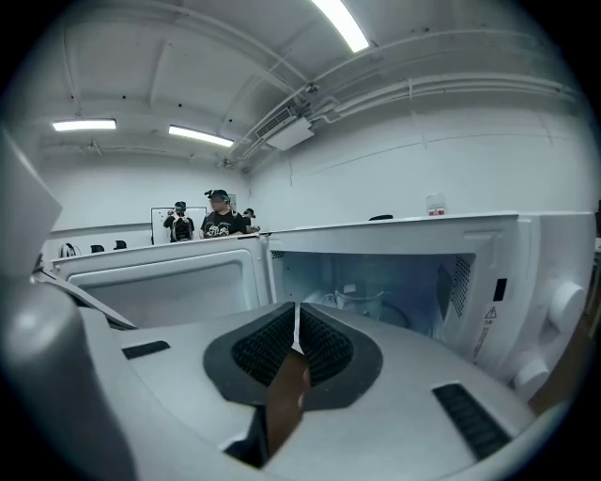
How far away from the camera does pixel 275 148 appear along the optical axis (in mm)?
3292

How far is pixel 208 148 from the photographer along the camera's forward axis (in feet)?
9.550

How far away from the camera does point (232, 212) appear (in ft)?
5.480

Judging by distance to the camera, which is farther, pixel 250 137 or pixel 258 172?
pixel 258 172

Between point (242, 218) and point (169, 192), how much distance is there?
103.52 inches

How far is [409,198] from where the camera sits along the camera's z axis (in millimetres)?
1698

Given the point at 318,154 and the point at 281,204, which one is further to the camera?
the point at 281,204

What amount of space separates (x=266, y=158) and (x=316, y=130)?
168.1 cm

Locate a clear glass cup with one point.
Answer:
(362, 300)

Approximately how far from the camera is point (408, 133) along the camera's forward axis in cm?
155.2

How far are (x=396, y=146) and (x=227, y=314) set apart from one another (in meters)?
2.692

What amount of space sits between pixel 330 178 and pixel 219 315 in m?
2.722

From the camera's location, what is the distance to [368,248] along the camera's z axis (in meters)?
0.140

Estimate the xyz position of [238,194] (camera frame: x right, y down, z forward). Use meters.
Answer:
(-1.788, -1.268, 4.009)

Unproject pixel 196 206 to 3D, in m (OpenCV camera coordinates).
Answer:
(-2.565, -0.780, 3.110)

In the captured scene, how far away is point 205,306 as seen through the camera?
7.52 inches

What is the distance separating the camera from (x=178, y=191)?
2.767 meters

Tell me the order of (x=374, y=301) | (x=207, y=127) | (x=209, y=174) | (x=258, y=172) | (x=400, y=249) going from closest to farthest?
1. (x=400, y=249)
2. (x=374, y=301)
3. (x=207, y=127)
4. (x=209, y=174)
5. (x=258, y=172)
